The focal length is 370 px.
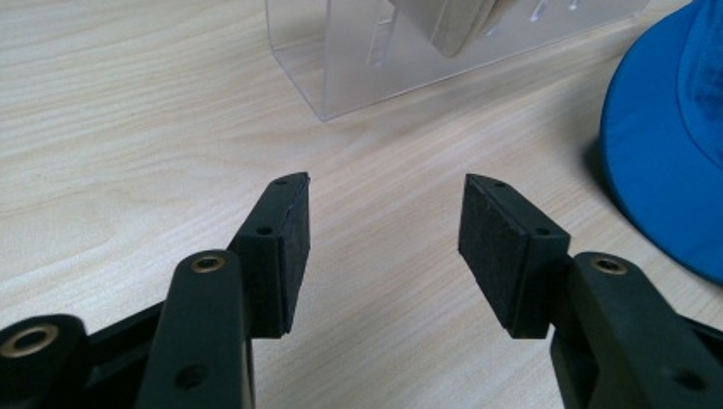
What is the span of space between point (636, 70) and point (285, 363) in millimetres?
229

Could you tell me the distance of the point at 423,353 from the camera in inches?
5.46

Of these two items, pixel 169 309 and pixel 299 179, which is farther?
pixel 299 179

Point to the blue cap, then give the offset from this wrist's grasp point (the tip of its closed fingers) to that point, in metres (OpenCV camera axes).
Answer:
(674, 144), offset (0.161, -0.028, 0.087)

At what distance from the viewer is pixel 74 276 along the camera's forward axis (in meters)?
0.136

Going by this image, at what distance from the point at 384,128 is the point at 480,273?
116 millimetres

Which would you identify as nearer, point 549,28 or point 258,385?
point 258,385

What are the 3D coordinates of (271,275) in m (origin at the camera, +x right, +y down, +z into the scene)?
(-0.019, 0.015, 0.078)

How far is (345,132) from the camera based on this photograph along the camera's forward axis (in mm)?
193

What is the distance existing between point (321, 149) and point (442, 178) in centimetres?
6.2

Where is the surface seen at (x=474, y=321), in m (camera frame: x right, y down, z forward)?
(0.045, 0.047, 0.148)

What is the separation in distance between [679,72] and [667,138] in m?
0.039

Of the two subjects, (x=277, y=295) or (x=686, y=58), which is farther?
(x=686, y=58)

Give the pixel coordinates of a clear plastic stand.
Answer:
(375, 51)

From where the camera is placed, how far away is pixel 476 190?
100mm

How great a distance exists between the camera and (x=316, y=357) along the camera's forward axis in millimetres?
133

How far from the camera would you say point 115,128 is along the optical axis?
17.4cm

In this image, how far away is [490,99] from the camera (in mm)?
222

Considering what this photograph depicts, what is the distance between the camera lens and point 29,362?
5.3 cm
